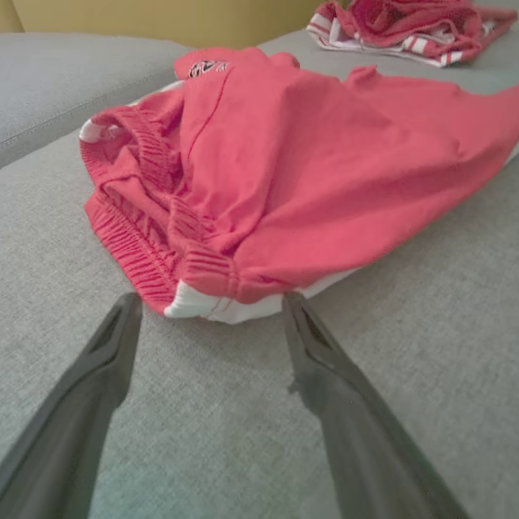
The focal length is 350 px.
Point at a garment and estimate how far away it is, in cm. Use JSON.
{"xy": [432, 31], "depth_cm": 30.6}
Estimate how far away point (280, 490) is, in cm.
10.1
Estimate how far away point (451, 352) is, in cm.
12.3
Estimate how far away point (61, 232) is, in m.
0.196
